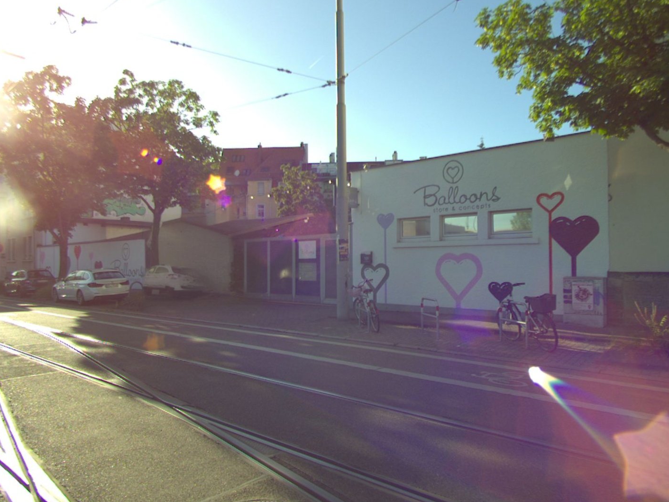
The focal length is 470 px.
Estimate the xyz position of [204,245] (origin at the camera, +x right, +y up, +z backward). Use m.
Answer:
(-5.53, 0.21, -20.00)

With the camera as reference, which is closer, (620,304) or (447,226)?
(620,304)

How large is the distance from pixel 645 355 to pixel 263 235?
1457cm

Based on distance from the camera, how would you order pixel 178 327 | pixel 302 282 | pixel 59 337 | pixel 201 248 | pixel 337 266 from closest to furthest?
pixel 59 337 → pixel 178 327 → pixel 337 266 → pixel 302 282 → pixel 201 248

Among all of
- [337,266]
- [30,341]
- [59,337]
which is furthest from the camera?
[337,266]

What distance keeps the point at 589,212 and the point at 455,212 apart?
3.17 metres

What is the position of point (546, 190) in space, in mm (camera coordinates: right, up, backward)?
(4931, 1375, -11093)

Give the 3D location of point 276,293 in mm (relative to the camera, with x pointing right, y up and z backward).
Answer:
(-2145, -1548, -17425)

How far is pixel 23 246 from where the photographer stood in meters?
35.6

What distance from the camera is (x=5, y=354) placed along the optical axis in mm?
8194

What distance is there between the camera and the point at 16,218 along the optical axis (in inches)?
1434

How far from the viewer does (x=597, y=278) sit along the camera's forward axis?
10363mm

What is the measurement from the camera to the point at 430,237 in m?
13.1

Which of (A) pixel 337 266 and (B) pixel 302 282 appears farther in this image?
(B) pixel 302 282

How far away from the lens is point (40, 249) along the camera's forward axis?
3287 centimetres

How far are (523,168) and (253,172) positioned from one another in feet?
213

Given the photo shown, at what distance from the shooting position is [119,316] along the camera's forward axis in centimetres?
1545

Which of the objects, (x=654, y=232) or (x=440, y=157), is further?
(x=440, y=157)

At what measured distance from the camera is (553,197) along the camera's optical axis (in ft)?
36.0

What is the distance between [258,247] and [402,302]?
6.93 metres

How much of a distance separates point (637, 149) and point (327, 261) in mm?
9096

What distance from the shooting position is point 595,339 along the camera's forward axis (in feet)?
29.3

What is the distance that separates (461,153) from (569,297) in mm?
4405
